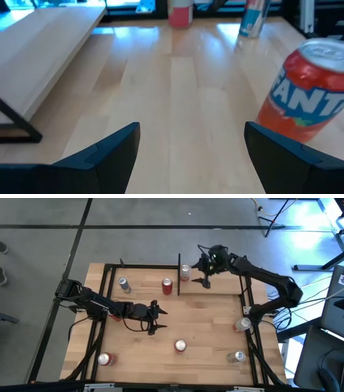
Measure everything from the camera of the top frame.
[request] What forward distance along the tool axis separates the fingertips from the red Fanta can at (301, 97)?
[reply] 5.6cm more.
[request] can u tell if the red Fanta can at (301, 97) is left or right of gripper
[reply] The red Fanta can at (301, 97)? right.
